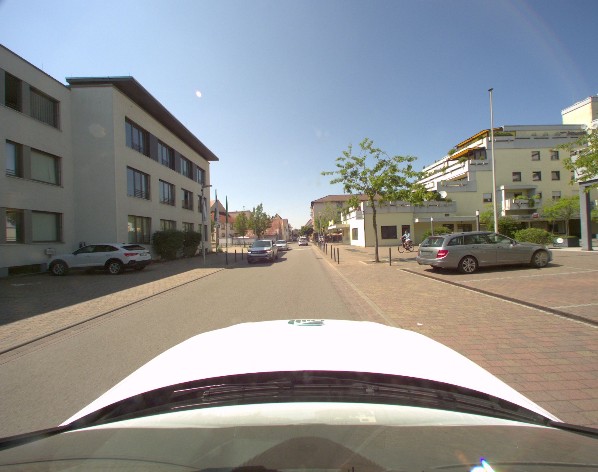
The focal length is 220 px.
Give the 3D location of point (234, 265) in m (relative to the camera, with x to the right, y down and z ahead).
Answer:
(-4.42, 1.97, 14.32)

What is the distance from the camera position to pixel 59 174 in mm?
13185

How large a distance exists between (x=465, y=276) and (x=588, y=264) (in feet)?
16.1

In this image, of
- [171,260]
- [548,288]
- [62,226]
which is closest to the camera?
[548,288]

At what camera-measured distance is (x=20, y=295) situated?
7.10m

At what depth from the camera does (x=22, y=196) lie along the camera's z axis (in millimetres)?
11241

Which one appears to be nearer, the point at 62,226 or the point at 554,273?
the point at 554,273

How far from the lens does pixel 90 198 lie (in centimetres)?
1376

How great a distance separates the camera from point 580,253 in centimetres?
1060

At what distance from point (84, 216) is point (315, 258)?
49.9 feet

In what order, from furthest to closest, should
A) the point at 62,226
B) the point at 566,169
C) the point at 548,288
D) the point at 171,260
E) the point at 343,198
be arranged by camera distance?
the point at 343,198 → the point at 171,260 → the point at 62,226 → the point at 566,169 → the point at 548,288

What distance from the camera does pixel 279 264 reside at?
13300 millimetres

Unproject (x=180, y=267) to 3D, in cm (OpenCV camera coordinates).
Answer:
(-750, 198, 1373)

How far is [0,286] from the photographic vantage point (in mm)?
8699

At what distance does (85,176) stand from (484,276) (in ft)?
68.8

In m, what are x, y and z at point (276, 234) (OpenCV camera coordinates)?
(-7.26, -0.19, 61.28)

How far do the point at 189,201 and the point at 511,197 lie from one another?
4009cm

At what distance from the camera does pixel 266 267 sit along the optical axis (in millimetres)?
12623

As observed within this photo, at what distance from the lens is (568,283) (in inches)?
225

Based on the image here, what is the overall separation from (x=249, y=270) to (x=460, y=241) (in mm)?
9276

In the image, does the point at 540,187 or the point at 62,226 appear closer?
the point at 62,226

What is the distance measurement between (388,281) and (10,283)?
15.2m
